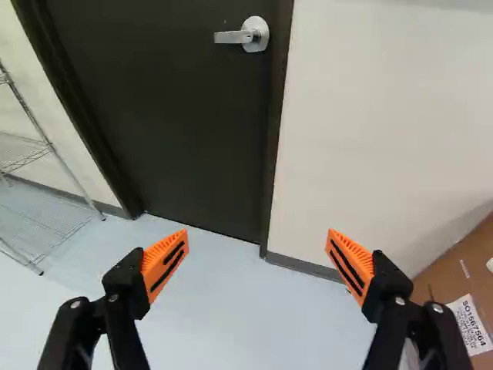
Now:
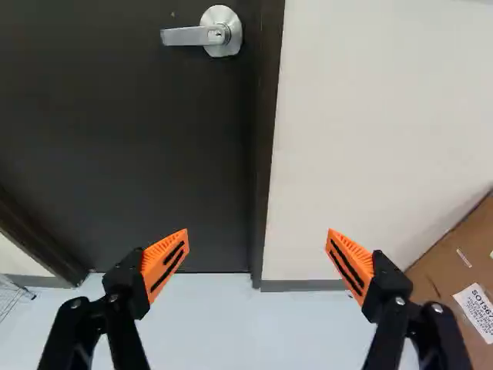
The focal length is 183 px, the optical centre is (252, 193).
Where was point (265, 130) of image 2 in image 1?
[277, 110]
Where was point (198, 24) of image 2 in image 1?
[240, 29]
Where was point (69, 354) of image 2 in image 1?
on the gripper
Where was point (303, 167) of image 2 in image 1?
[306, 146]
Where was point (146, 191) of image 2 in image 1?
[191, 152]
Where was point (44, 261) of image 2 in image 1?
[118, 195]
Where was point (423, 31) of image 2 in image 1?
[410, 34]
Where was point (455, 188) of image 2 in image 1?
[461, 191]
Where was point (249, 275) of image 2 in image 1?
[258, 246]
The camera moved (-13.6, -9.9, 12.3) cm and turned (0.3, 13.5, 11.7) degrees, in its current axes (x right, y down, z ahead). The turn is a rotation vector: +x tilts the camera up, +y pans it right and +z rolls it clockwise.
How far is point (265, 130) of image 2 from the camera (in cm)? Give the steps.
In image 1: (277, 110)
Lens distortion: small
Without the rotation = (277, 110) rotated by (-0.3, -13.5, -11.7) degrees = (217, 112)
Shift in x = 217 - 265 = -48 px
Pixels from centre = 217 - 252 = -35 px
Depth = (focal length * move right - pixels from centre * move ahead) / shift = (183 * (-13.6) - (-35) * 12.3) / (-48) = (-2488.8 - (-430.5)) / (-48) = -2058.3 / (-48) = 42.9 cm
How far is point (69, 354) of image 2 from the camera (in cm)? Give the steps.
In image 1: it moves with the camera, so can't triangulate
Depth by eye: about 7.6 cm
